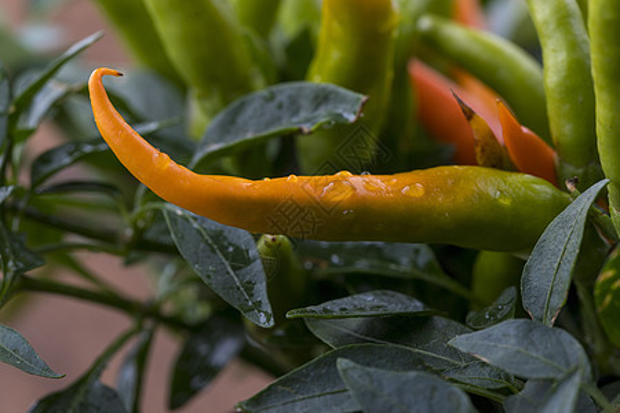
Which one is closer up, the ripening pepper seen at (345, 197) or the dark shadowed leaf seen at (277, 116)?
ripening pepper

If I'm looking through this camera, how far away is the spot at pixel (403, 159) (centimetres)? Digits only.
19.3

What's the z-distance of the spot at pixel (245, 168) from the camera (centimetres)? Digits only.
18.8

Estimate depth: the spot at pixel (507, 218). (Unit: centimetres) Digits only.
15.0

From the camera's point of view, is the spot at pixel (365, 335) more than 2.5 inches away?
yep

